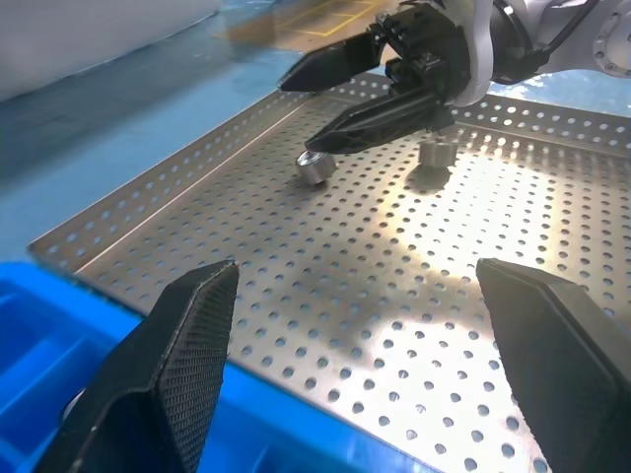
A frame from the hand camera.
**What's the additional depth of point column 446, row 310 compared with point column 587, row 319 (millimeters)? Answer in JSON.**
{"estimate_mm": 184}

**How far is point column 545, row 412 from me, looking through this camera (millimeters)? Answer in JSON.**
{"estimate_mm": 74}

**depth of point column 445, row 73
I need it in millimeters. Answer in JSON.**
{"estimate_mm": 211}

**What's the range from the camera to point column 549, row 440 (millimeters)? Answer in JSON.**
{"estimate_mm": 73}

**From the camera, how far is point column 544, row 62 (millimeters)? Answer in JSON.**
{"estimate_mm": 221}

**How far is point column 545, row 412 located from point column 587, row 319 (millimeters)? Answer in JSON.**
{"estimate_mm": 21}

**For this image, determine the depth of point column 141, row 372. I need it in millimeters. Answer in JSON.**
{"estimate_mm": 61}

